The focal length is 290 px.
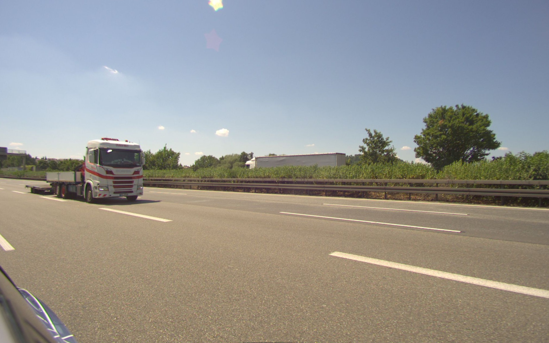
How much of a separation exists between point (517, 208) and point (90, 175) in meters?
21.5

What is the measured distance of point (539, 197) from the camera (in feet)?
39.7

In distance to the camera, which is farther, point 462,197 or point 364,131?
point 364,131

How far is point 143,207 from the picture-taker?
14202 mm

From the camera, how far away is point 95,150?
667 inches

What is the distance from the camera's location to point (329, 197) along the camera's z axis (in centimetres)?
1941

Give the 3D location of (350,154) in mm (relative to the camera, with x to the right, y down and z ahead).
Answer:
(9618, -1839, 34114)

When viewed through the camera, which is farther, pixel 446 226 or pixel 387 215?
pixel 387 215

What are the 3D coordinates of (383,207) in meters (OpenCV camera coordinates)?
(5.15, 1.65, 12.96)

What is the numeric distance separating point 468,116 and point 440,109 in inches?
198

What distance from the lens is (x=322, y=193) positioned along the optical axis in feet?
68.3

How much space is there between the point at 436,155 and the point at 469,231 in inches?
1229

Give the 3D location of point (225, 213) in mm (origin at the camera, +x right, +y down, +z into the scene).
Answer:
(-1858, 1700, 11761)

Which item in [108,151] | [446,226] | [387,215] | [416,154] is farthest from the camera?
[416,154]

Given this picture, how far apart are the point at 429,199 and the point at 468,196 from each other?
6.71ft

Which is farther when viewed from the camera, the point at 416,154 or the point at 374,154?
the point at 374,154

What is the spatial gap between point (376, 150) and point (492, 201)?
27.7 meters

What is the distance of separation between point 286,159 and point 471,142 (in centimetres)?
2210

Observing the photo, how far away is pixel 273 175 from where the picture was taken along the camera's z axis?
23.3 metres

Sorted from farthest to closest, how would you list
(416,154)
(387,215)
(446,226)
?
1. (416,154)
2. (387,215)
3. (446,226)

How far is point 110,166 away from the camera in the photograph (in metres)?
17.6

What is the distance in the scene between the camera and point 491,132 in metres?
33.1

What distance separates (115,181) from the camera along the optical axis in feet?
57.9
